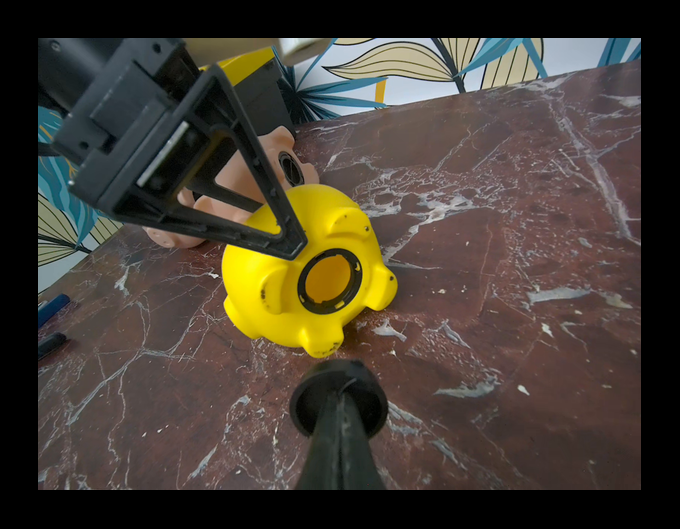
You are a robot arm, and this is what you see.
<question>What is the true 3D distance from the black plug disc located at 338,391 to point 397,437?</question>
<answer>0.086m</answer>
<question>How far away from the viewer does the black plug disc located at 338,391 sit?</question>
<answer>0.093m</answer>
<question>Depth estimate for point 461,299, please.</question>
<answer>0.191m</answer>
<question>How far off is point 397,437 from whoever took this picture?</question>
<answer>0.151m</answer>
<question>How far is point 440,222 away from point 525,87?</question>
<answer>0.265m</answer>
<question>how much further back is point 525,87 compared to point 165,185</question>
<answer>0.247m</answer>
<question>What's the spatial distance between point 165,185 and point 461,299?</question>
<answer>0.192m</answer>
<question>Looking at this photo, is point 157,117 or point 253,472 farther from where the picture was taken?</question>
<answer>point 253,472</answer>
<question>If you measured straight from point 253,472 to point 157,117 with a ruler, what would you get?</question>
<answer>0.190m</answer>
